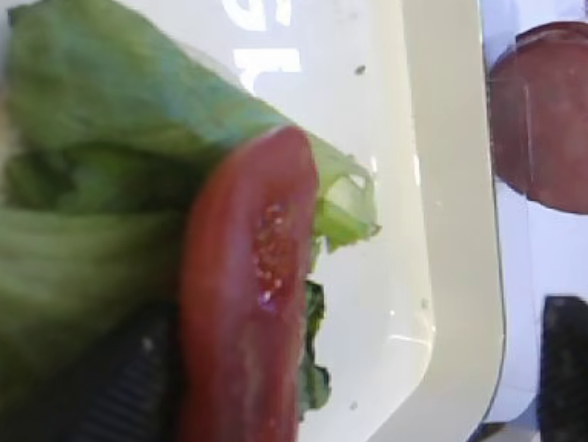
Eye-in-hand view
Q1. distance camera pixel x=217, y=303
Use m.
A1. The camera is 0.110 m from pixel x=217, y=303.

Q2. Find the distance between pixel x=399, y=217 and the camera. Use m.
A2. Maybe 0.254 m.

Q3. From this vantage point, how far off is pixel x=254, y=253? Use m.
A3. Somewhere near 0.115 m.

